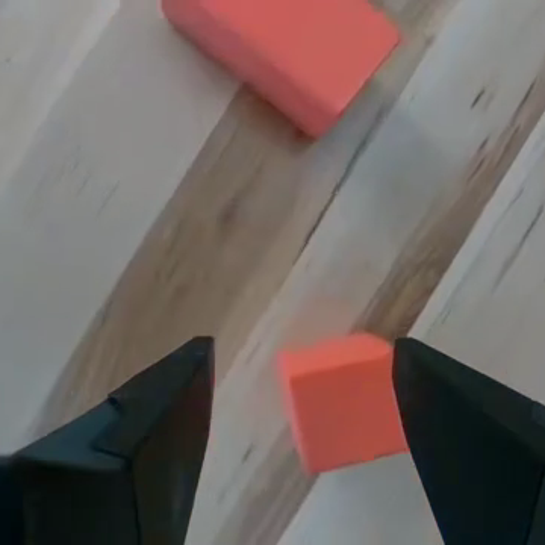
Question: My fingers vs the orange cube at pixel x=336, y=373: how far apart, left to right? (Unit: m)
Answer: 0.008 m to the right.

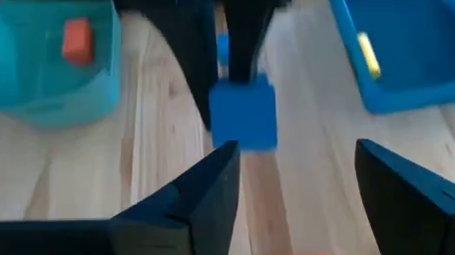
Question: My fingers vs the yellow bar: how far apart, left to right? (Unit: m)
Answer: 0.118 m to the right.

